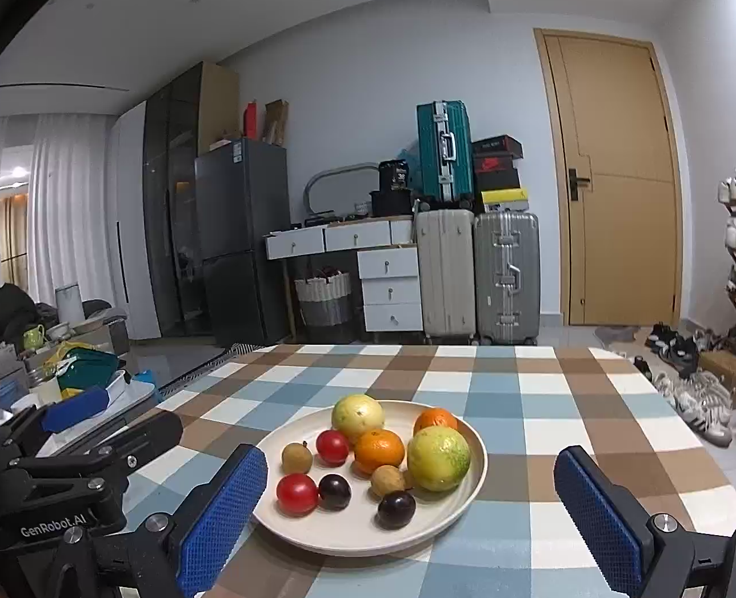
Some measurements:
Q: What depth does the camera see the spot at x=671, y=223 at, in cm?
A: 196.2 cm
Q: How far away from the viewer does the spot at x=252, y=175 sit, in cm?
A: 250.0 cm
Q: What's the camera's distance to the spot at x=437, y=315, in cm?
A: 219.5 cm
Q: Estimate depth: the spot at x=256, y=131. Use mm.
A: 2869 mm
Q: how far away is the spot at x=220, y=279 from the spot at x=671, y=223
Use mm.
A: 3662 mm
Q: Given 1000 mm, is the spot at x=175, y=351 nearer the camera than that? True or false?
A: False
